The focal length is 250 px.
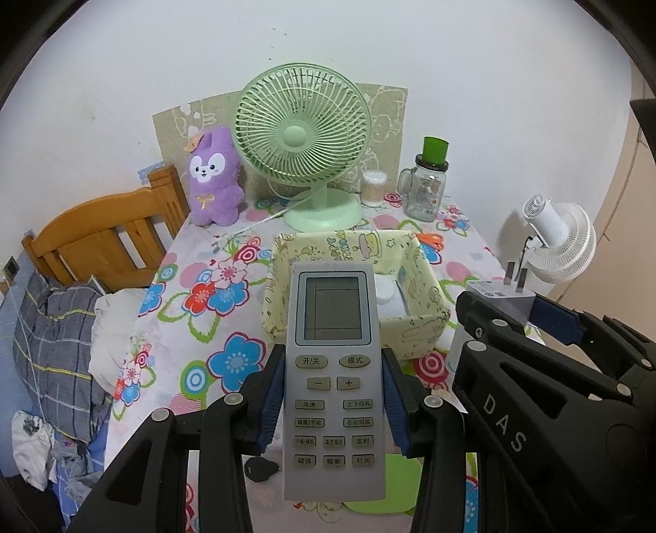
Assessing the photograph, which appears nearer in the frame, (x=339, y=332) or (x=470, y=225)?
(x=339, y=332)

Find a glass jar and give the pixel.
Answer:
[427,185]

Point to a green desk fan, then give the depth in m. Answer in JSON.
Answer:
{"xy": [301, 134], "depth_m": 0.305}

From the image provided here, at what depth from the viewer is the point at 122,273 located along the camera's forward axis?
0.679 meters

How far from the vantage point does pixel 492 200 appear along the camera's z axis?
64.8 cm

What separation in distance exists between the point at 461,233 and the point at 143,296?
2.418 feet

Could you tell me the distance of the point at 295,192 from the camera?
603 mm

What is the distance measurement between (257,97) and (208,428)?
0.374 metres

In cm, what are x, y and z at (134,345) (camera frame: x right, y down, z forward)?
(-32.4, 9.7, 31.3)

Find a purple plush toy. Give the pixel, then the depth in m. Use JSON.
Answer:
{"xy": [212, 178], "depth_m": 0.451}

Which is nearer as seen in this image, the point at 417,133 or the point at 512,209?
the point at 417,133

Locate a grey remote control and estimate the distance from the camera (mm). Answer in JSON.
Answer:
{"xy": [333, 382], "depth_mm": 101}

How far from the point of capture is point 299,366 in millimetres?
104

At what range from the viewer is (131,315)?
16.50 inches

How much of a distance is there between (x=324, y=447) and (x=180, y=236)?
22.60 inches

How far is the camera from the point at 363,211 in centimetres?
54.7

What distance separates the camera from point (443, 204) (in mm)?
588

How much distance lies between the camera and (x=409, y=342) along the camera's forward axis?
0.868ft

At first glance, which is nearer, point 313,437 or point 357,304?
point 313,437

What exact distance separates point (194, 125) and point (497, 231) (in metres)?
0.979

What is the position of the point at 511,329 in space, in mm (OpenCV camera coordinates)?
(72, 17, 81)
